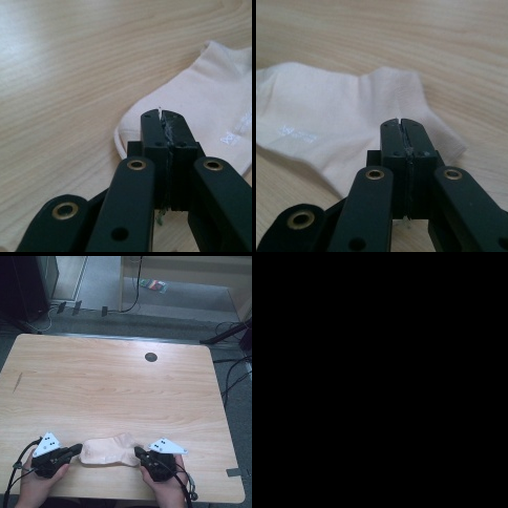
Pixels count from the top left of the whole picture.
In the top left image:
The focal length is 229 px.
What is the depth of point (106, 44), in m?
0.201
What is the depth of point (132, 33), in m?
0.221
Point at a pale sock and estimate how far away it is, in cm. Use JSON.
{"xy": [224, 110], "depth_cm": 17.3}
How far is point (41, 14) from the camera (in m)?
0.208
